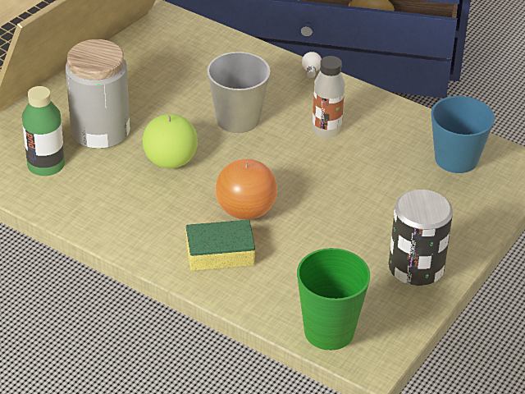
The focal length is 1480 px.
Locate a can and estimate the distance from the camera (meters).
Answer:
(420, 237), 1.865 meters

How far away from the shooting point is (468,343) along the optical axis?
270.3 centimetres

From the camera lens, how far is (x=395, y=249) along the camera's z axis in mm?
1905

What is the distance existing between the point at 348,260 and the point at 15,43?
55.9 cm

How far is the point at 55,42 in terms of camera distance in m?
2.133

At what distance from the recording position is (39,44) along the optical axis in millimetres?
2090

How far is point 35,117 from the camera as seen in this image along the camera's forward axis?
2.011 meters

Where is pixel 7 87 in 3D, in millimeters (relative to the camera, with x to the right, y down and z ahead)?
(-366, -157, 2124)

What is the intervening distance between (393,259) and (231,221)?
221 millimetres

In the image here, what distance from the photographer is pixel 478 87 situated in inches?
128.73

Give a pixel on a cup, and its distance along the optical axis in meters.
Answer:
(332, 282), 1.856 meters

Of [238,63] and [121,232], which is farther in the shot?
[238,63]

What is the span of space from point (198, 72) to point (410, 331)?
23.64 inches

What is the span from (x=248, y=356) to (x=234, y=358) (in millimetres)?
25

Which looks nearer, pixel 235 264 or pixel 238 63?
pixel 235 264

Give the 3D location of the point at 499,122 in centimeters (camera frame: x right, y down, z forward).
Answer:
(50.9, -16.0, 318.0)

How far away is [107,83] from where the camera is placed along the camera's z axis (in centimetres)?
203.9

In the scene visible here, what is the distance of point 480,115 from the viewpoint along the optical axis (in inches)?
82.55

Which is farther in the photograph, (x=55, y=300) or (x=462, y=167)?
(x=55, y=300)
